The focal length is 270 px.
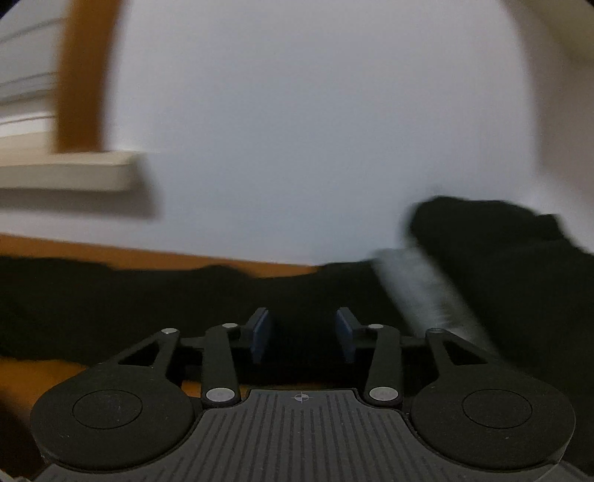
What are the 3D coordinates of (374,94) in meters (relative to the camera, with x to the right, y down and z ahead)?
(0.070, -0.150, 0.243)

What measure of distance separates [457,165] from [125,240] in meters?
0.417

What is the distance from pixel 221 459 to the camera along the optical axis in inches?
1.44

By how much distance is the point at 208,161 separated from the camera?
24.8 cm

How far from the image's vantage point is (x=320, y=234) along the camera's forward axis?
12.69 inches

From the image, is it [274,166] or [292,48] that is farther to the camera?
[274,166]

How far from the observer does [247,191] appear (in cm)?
27.5

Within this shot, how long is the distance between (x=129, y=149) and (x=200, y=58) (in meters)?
0.110

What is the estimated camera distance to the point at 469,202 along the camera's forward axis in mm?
272

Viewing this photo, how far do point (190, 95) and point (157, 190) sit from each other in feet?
0.332

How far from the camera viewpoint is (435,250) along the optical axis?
0.250 meters

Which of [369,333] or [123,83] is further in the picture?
[123,83]

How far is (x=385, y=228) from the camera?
0.337 m

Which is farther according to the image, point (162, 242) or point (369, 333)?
point (162, 242)

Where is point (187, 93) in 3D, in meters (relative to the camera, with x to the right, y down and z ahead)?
(-0.106, -0.136, 0.207)

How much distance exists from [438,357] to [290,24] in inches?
10.44

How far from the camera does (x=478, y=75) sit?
24.1cm

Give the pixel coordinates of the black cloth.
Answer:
(111, 297)
